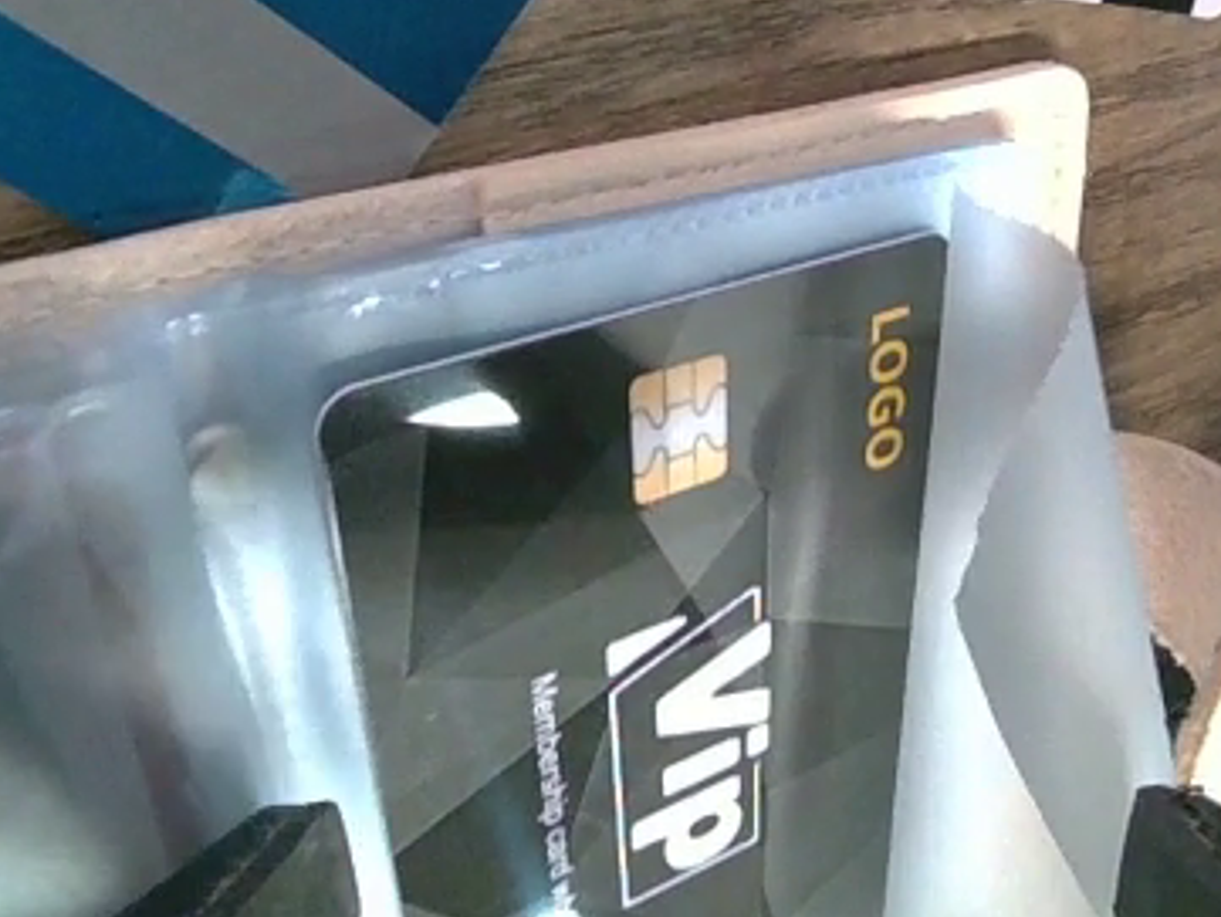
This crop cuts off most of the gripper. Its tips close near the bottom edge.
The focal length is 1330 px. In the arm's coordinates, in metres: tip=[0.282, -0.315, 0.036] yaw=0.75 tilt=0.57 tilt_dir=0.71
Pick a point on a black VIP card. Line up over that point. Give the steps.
Black VIP card: at (630, 536)
Spot straight below the gripper: (608, 723)
Error right in the picture ≈ 0.003 m
Error up in the picture ≈ 0.018 m
Picture right, in the arm's axes = (cos(yaw), sin(yaw)) = (cos(0.75), sin(0.75)) = (0.732, 0.682)
Picture up, in the arm's axes = (-sin(yaw), cos(yaw)) = (-0.682, 0.732)
Move = error right × picture right + error up × picture up = 0.003 × (0.732, 0.682) + 0.018 × (-0.682, 0.732) = (-0.010, 0.015) m
Target = tip + move = (0.282, -0.315) + (-0.010, 0.015) = (0.272, -0.300) m
Length of the move = √((-0.010)² + 0.015²) = 0.018 m
Lined up already (within 0.02 m)? 0.018 < 0.02, so yes
